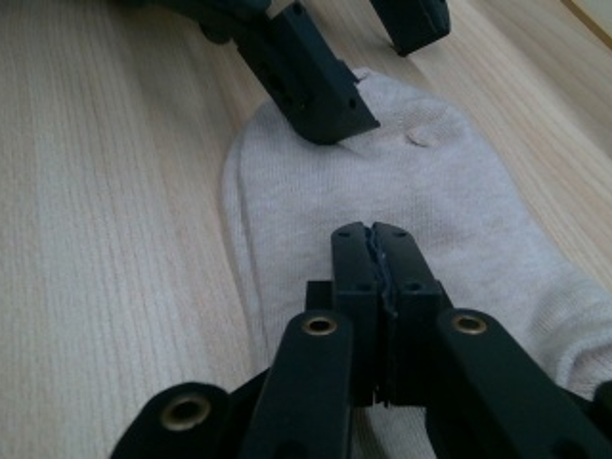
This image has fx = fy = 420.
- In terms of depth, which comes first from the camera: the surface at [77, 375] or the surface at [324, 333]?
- the surface at [324, 333]
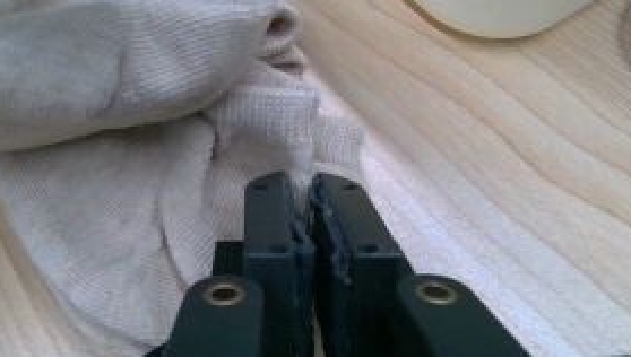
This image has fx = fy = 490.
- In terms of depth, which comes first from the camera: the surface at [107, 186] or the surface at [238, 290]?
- the surface at [238, 290]
